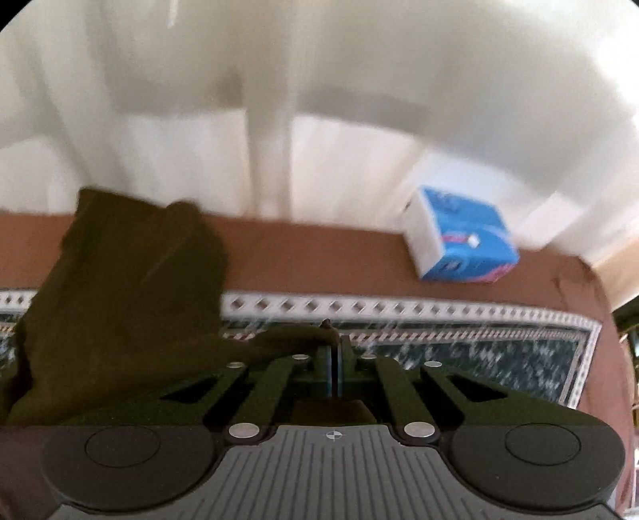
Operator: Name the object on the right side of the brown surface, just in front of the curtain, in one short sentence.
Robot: It is a blue and white box.
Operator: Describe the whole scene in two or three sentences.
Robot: A dark gripper reaches in from the bottom of the view, with a dark brownish cloth at its fingertips. Beyond it is a reddish-brown surface with a patterned textile that has a pale border, and a blue and white box sits near the back. Sheer white curtains hang across the background with light coming through.
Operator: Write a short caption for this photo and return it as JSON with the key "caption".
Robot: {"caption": "A gripper at a dark cloth on a patterned textile in front of sheer white curtains"}
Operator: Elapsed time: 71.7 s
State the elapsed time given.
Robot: 71.7 seconds
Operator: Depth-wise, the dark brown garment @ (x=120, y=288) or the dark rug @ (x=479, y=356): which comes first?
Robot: Looks like the dark brown garment.
